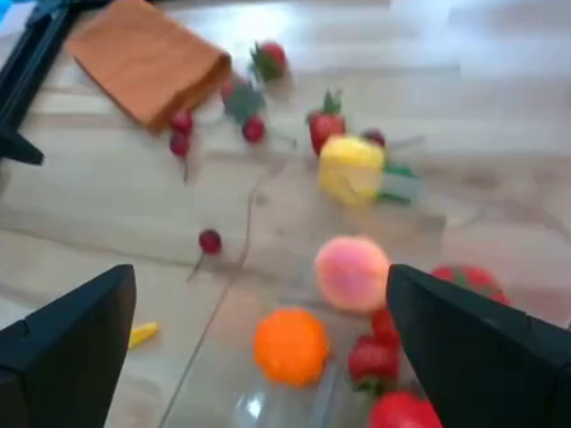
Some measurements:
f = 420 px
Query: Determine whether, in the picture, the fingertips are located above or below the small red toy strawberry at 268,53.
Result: below
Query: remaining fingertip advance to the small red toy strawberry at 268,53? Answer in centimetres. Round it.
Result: 34 cm
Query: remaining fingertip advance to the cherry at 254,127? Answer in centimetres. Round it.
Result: 30 cm
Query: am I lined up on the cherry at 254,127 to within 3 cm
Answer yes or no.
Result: yes
